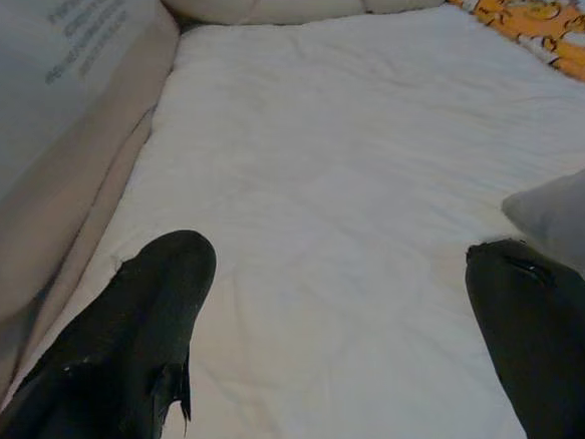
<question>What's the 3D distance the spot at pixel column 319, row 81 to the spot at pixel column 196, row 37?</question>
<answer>37.1 centimetres.</answer>
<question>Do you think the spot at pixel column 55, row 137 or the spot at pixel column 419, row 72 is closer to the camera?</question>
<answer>The spot at pixel column 55, row 137.</answer>
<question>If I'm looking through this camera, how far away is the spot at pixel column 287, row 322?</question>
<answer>33.3 centimetres.</answer>
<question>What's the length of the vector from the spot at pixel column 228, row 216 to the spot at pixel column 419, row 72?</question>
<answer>48.8 centimetres.</answer>
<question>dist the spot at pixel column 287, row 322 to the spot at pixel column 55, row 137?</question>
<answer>32.2 centimetres.</answer>
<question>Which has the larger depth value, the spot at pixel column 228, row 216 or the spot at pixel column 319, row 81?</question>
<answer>The spot at pixel column 319, row 81.</answer>
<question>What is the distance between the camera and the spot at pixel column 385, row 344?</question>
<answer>31.3 centimetres.</answer>
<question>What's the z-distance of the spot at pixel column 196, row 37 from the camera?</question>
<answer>92.1 centimetres.</answer>
